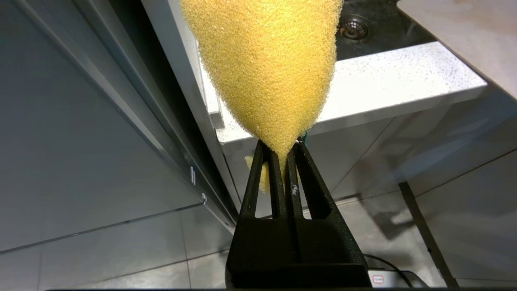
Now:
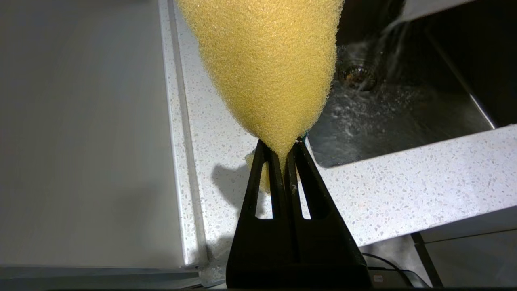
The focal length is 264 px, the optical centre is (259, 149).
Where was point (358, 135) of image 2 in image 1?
hidden
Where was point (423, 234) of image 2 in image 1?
[413, 189]
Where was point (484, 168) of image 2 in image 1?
[447, 62]
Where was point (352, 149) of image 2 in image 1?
hidden
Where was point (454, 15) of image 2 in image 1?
out of view
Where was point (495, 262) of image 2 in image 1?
[474, 196]
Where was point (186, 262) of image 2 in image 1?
[209, 109]
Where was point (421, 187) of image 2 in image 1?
[396, 75]
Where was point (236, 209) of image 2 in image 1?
hidden
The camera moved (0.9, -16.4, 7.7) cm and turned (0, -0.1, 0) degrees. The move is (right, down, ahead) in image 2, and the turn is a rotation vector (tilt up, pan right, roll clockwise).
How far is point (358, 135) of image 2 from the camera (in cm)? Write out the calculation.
In image 1: hidden, so can't triangulate
Depth by eye ≈ 60.3 cm
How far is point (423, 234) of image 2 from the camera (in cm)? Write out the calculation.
In image 1: (413, 189)
Lens distortion: small
Corrected for the turn = (413, 189) rotated by (0, 0.1, 0) degrees = (414, 189)
Shift in y = 189 − 234 = -45 px
Pixels from centre = 189 − 149 = 40 px
Depth = (focal length × move down − pixels from centre × move ahead) ÷ shift = (264 × (-16.4) − 40 × 7.7) ÷ (-45) = (-4329.6 − 308) ÷ (-45) = -4637.6 ÷ (-45) = 103.1 cm
